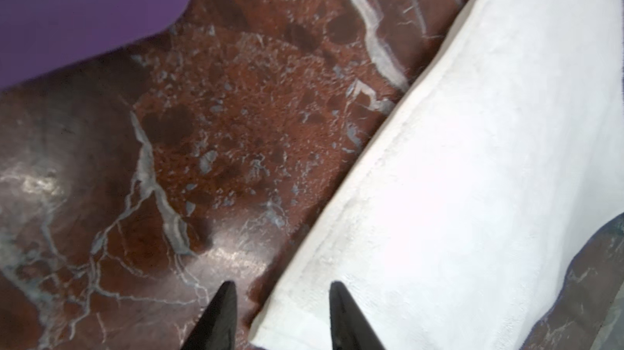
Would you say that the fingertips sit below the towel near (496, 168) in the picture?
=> yes
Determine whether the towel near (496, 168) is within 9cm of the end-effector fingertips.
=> no
